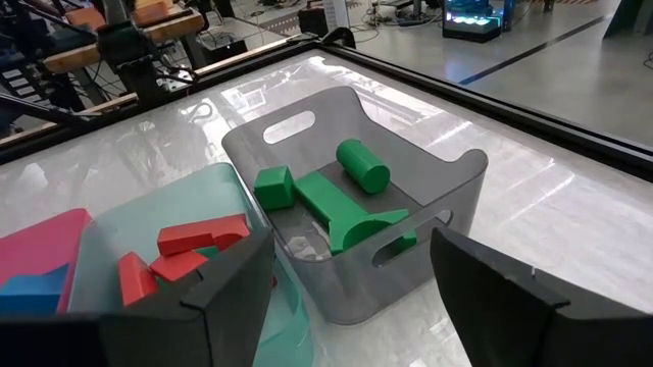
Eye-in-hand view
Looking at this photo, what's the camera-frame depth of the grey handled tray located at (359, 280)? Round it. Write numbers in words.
nineteen centimetres
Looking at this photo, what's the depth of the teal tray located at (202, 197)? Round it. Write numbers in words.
thirty centimetres
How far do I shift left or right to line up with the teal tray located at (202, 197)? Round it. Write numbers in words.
left by twelve centimetres
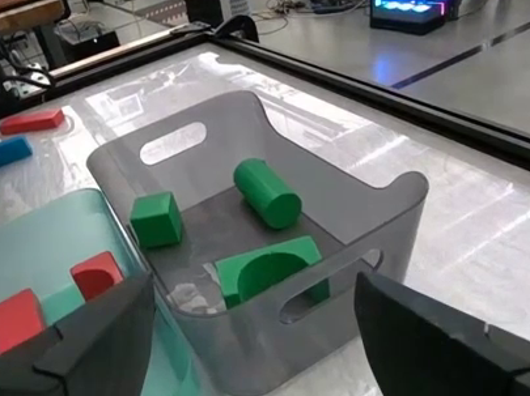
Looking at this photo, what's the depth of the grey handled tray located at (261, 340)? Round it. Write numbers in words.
nineteen centimetres
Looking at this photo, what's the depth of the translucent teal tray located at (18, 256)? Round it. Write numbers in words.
twenty-nine centimetres
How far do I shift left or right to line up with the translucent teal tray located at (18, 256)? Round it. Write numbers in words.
left by fifteen centimetres
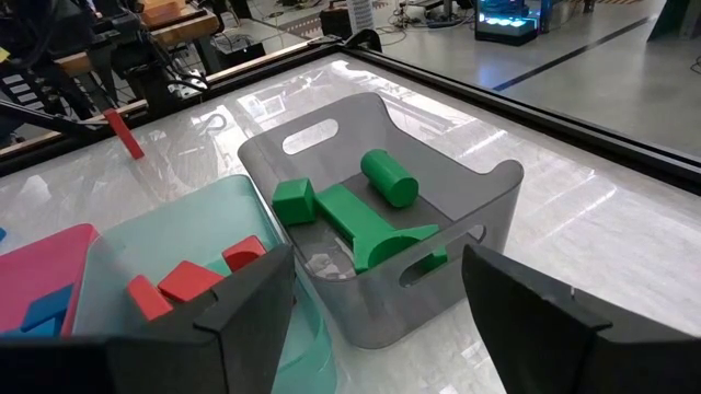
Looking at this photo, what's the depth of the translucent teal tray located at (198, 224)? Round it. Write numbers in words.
twenty-nine centimetres
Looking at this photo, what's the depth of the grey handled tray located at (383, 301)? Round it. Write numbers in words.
nineteen centimetres
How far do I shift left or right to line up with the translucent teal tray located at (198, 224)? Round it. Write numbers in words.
left by fourteen centimetres
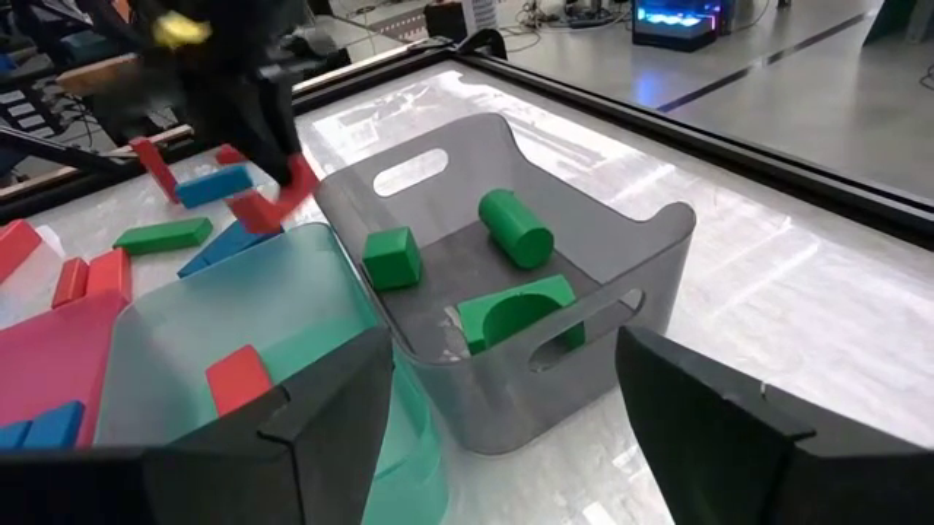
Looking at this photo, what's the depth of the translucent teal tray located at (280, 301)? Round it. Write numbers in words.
thirty centimetres
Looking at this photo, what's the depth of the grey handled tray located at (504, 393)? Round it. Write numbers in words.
nineteen centimetres
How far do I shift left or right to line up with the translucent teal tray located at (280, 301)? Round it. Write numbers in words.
left by thirteen centimetres
